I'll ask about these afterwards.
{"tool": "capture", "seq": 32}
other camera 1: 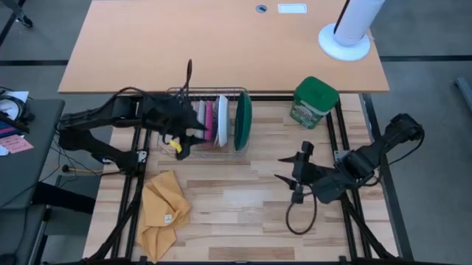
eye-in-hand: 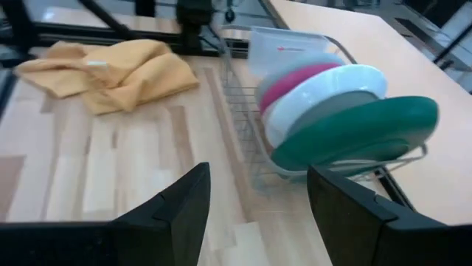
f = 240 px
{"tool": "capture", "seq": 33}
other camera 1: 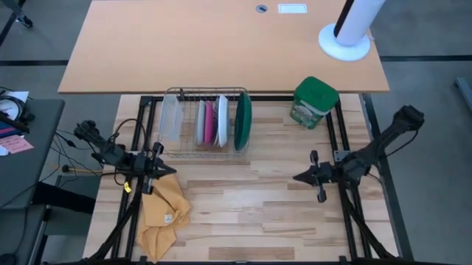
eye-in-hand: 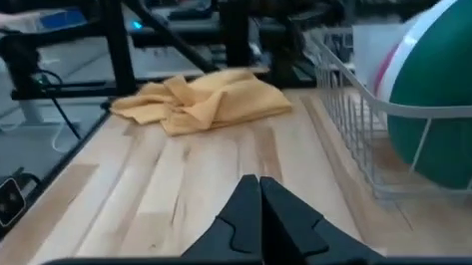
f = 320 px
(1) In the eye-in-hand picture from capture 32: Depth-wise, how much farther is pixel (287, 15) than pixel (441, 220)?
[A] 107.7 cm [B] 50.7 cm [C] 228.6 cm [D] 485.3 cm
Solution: B
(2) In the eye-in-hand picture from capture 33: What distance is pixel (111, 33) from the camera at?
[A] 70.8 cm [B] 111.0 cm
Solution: A
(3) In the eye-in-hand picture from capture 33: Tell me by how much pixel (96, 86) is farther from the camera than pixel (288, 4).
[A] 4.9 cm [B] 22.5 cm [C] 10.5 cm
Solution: B
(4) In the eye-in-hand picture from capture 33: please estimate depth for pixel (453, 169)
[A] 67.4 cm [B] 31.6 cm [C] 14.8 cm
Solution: B
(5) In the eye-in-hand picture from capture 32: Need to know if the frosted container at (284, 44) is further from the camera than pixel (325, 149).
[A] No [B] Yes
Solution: B
